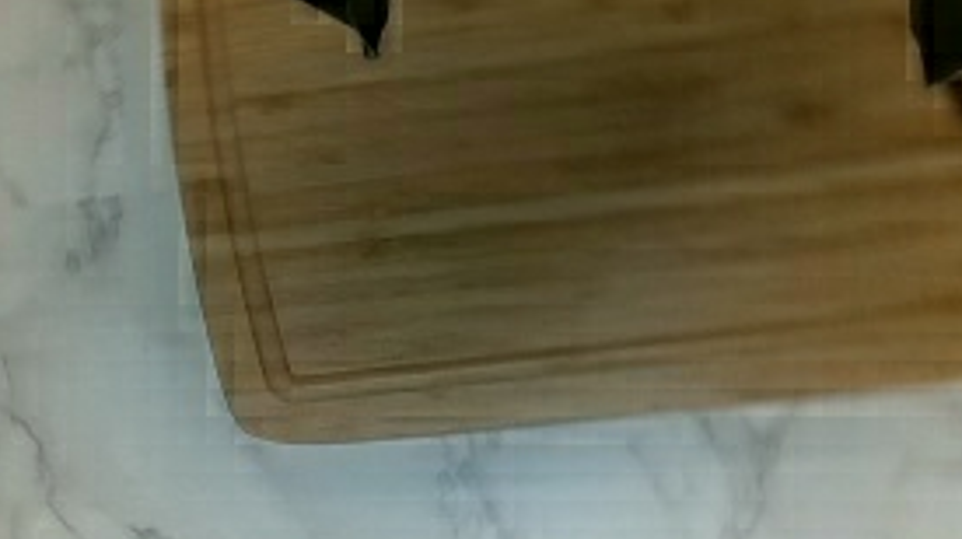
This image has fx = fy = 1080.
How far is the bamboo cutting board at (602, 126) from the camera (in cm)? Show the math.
True span ≈ 27.7 cm
Edges: (180, 170), (952, 91)
Apparent span = √((952 − 180)² + (170 − 91)²) = 776 px
Depth = focal length × true span / apparent span = 1080 × 27.7 / 776 = 38.6 cm
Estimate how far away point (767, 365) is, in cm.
37.0
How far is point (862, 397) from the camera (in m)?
0.376
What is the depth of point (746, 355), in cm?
37.1
